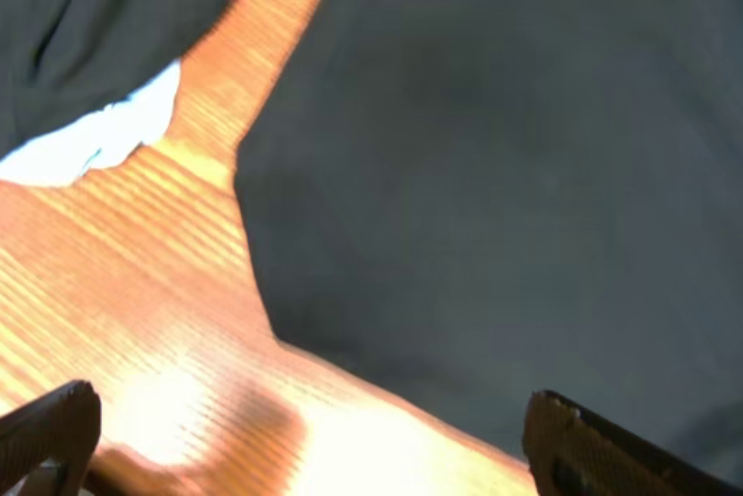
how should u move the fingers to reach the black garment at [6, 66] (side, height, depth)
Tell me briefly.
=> 17.8 centimeters left, 5.4 centimeters up and 20.4 centimeters forward, relative to the hand.
